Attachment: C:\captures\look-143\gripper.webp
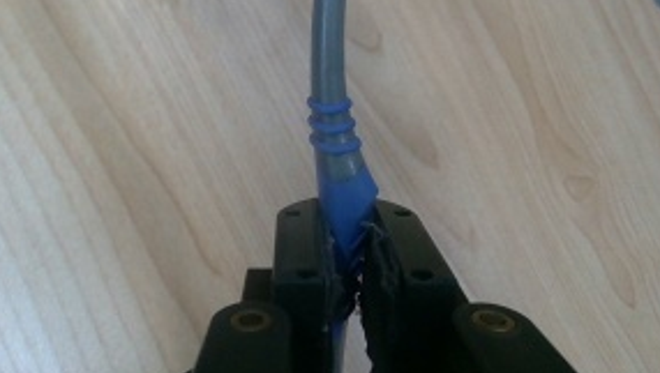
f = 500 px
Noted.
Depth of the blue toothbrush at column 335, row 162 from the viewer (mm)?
Roughly 97 mm from the viewpoint.
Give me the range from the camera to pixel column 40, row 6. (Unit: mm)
Pixel column 40, row 6 sits about 163 mm away.
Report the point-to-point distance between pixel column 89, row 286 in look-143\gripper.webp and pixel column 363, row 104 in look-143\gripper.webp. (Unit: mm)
Best guess: 118 mm.
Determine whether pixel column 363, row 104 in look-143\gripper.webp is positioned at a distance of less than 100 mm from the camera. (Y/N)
N
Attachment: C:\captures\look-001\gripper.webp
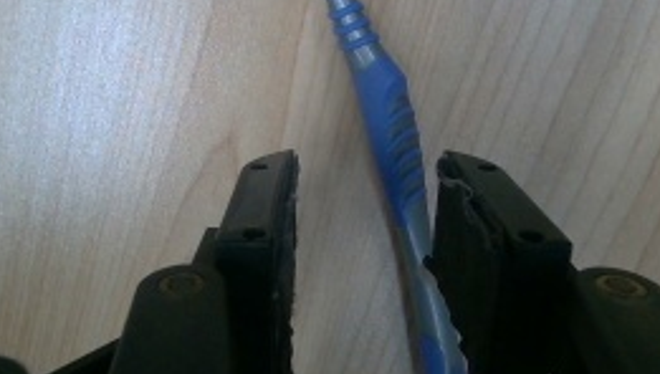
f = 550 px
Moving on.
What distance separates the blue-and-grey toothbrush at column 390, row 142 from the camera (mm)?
121 mm from the camera.
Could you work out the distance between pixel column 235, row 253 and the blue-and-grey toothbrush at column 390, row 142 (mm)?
The distance is about 57 mm.
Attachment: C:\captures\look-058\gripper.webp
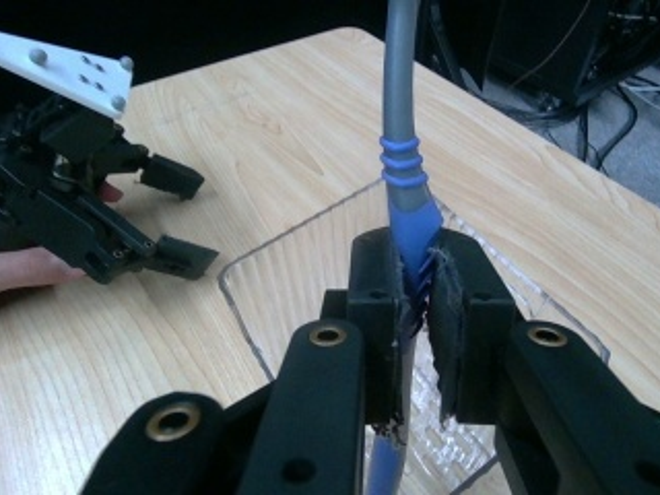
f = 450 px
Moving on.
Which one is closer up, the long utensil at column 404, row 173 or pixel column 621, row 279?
That's the long utensil at column 404, row 173.
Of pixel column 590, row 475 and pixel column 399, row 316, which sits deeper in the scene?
Pixel column 399, row 316 is farther.
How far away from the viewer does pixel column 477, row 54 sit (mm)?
1511 mm.
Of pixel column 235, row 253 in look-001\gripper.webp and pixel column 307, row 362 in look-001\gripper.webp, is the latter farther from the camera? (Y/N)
Y
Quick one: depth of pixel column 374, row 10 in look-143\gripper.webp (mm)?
Its depth is about 203 mm.
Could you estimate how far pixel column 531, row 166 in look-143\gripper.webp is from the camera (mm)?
217 mm from the camera.
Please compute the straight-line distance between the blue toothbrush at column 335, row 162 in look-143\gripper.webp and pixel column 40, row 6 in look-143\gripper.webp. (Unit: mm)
Estimated: 130 mm.
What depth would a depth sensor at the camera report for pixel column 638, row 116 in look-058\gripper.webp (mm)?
I'd say 1474 mm.
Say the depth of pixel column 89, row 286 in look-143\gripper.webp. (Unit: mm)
156 mm.
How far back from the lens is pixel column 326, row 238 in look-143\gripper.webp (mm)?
Estimated at 95 mm.
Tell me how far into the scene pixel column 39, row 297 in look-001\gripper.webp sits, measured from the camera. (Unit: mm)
Close to 139 mm.
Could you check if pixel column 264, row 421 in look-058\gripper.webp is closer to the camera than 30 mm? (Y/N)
N
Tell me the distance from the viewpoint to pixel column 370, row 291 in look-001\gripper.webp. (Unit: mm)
I'd estimate 145 mm.
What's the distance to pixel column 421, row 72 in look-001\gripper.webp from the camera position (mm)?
Close to 129 mm.
